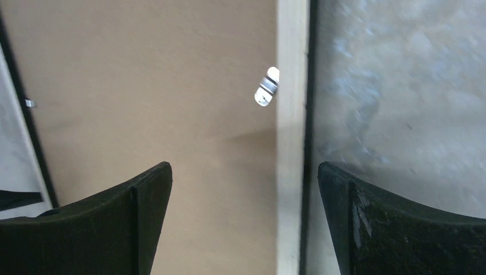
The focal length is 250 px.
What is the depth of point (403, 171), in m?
0.13
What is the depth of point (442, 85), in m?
0.11
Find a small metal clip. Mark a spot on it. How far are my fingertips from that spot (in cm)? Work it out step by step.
Where the fingertips would meet: at (245, 167), depth ~ 15.0 cm
Small metal clip: at (267, 91), depth ~ 15.3 cm
Ahead = object depth - fingertip depth = 15.3 - 15.0 = 0.3 cm
Right of the fingertips ~ 1.4 cm
Down from the fingertips ~ -4.6 cm
Straight-line distance = sqrt(ahead**2 + right**2 + down**2) = sqrt(0.3**2 + 1.4**2 + (-4.6)**2) = 4.8 cm
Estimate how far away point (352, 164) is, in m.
0.14
